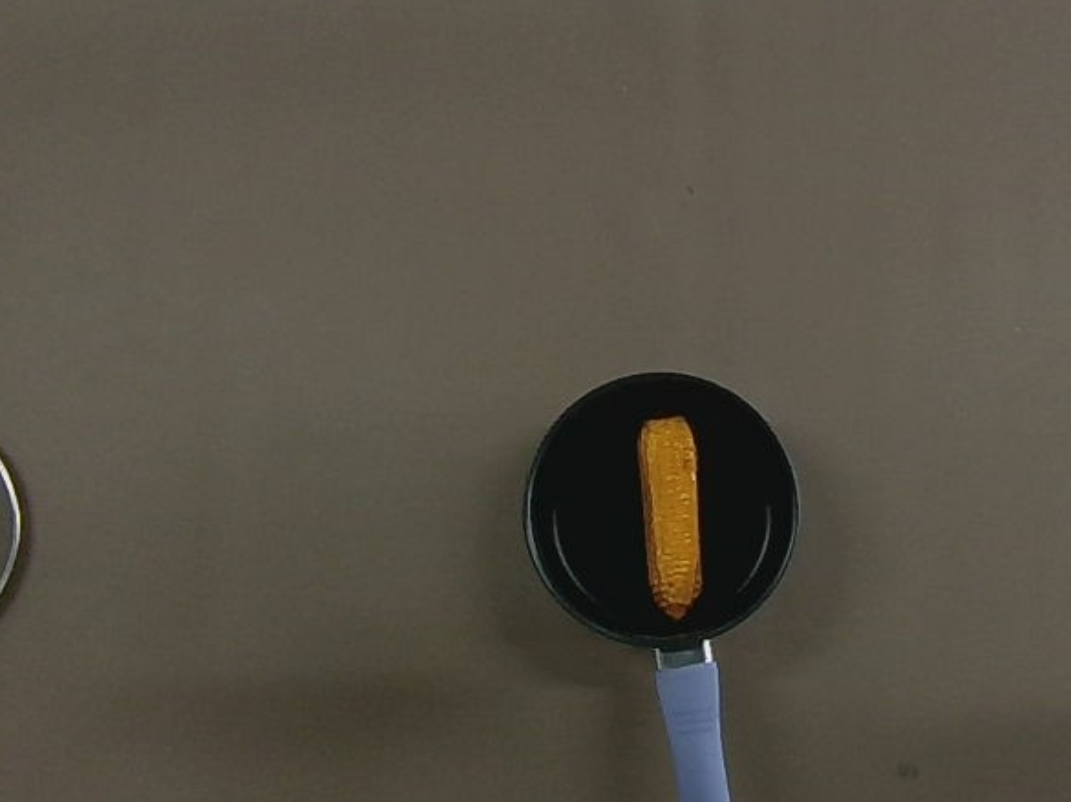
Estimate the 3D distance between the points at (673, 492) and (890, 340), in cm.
19.6
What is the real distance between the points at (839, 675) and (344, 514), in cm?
36.0
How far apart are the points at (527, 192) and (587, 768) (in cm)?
40.6
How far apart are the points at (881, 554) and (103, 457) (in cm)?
54.2
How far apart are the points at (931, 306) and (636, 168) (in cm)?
23.3
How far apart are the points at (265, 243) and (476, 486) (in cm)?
23.2
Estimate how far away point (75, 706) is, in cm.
84.4
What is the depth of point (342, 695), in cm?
85.3
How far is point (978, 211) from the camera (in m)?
0.900
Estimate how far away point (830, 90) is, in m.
0.923
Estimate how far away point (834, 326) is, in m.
0.890
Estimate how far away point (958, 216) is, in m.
0.901
